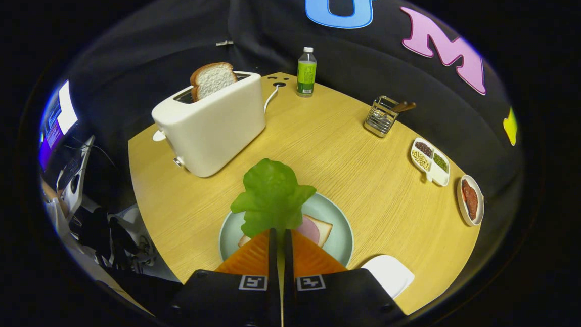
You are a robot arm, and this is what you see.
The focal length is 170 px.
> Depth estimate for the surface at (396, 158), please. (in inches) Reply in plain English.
It's about 13.7 inches away.
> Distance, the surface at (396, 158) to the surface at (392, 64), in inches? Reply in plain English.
My estimate is 15.3 inches.
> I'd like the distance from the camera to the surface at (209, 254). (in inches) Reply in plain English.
About 7.9 inches from the camera.
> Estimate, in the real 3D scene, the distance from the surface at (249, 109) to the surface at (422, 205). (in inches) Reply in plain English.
16.8 inches
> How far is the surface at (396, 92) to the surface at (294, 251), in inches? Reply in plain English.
Straight line: 24.8 inches.
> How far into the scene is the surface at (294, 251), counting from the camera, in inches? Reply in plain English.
4.0 inches or so.
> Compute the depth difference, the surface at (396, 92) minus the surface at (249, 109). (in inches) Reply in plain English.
Depth difference is 6.4 inches.
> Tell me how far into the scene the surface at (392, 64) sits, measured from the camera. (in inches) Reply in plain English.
That's 15.0 inches.
